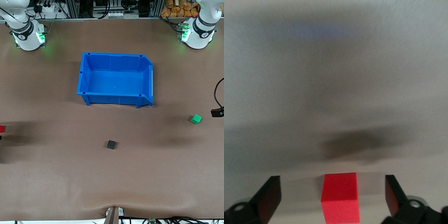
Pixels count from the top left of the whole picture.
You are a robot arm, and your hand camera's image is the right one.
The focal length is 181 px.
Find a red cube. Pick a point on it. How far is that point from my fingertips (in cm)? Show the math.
Where the fingertips would meet: at (333, 178), depth ~ 16.4 cm
Red cube: at (340, 197), depth ~ 17.4 cm
Forward = object depth - fingertip depth = 17.4 - 16.4 = 1.0 cm
Right of the fingertips ~ 0.6 cm
Down from the fingertips ~ 2.2 cm
Straight-line distance = sqrt(forward**2 + right**2 + down**2) = sqrt(1.0**2 + 0.6**2 + 2.2**2) = 2.5 cm
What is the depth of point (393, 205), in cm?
12.2
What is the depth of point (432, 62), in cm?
14.1
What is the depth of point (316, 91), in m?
0.155
